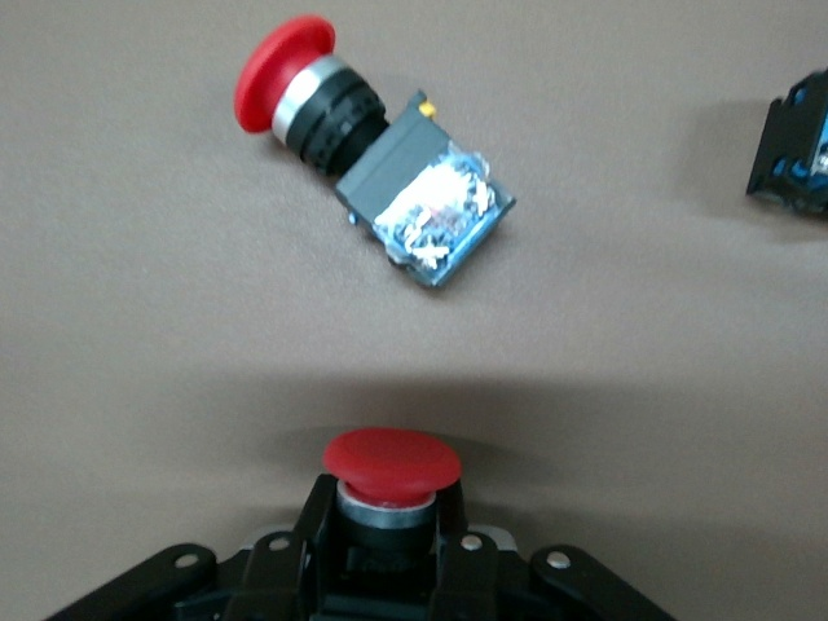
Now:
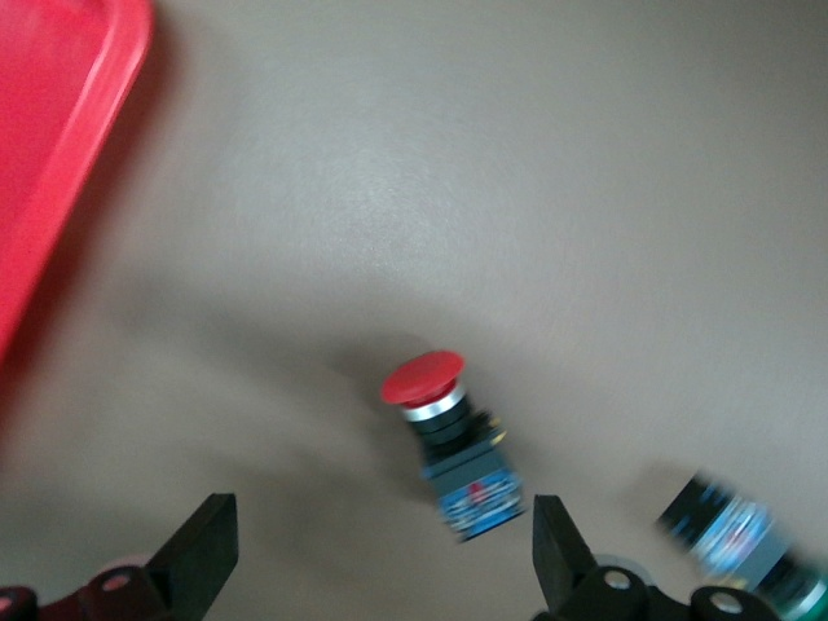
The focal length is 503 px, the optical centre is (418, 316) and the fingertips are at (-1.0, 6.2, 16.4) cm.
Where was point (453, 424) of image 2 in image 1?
[332, 110]
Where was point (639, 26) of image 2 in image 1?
out of view
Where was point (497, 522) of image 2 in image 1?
[476, 234]
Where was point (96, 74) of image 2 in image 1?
out of view
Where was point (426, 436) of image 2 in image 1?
[307, 153]
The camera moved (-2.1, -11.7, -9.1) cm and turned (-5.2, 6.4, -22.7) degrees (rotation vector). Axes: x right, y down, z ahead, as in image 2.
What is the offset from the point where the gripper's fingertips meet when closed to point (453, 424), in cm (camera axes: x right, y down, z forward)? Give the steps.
Match in image 1: (332, 110)
Lens distortion: small
With the camera's turn undone = (332, 110) rotated by (5.2, -6.4, 22.7) degrees = (371, 21)
Shift in y = 21 - 424 = -403 px
Pixels from centre = 21 - 316 = -295 px
Depth = (focal length * move down - pixels from centre * move ahead) / shift = (503 * (-11.7) - (-295) * (-9.1)) / (-403) = (-5885.1 - 2684.5) / (-403) = -8569.6 / (-403) = 21.3 cm
Right of the camera = (x - centre x) * depth / focal length = (453 - 418) * 21.3 / 503 = 1.5 cm
Down from the camera = (y - centre y) * depth / focal length = (424 - 316) * 21.3 / 503 = 4.6 cm
From the fingertips = (right, down, depth) - fingertips = (1.5, 4.6, 21.3) - (-1.0, 6.2, 16.4) = (2.5, -1.6, 4.9) cm
Would the fingertips close on that exact spot? no
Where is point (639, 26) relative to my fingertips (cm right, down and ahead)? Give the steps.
Match in image 1: out of view, so can't triangulate
Depth ≈ 22.8 cm
Right of the camera ≈ 10.2 cm
Down from the camera ≈ -13.3 cm
From the fingertips = (right, down, depth) - fingertips = (10.2, -13.3, 22.8) - (-1.0, 6.2, 16.4) = (11.2, -19.5, 6.4) cm
Would the fingertips close on that exact spot? no
